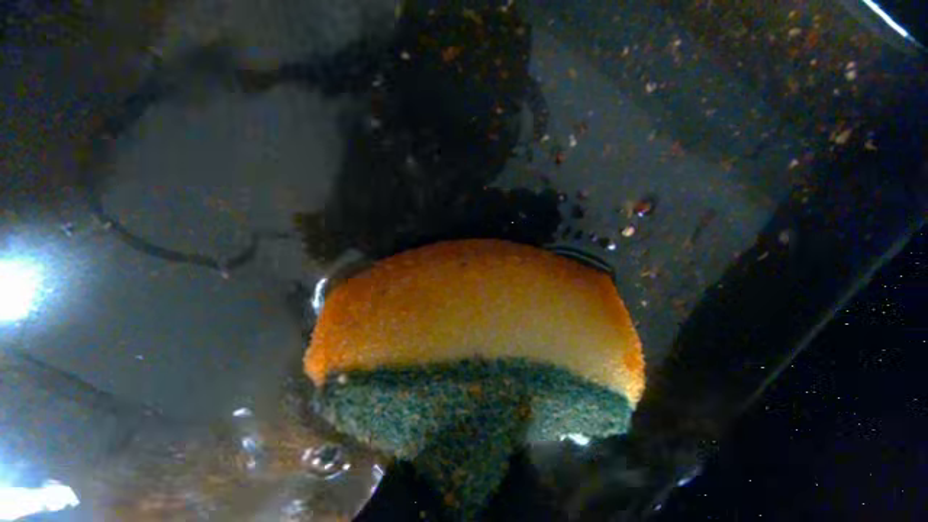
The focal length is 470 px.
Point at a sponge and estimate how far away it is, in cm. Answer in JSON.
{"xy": [471, 361], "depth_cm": 7.5}
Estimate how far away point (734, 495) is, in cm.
11.0
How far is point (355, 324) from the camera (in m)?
0.08
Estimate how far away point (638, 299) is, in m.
0.09
